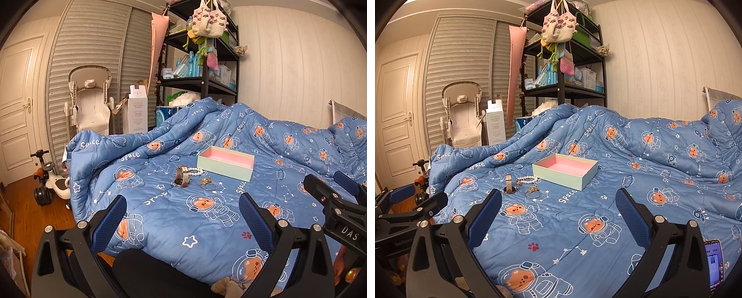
A straight line from the tall carton at [137, 110] to the point at [241, 221] would be 731mm long.
In this image, the depth of the blue space-print quilt at [206, 217] is roughly 275mm.
The estimated depth of the tall carton at [137, 110] from the camera is 743mm.
In this image, the depth of the white high chair at [90, 103] is roughly 1172mm.
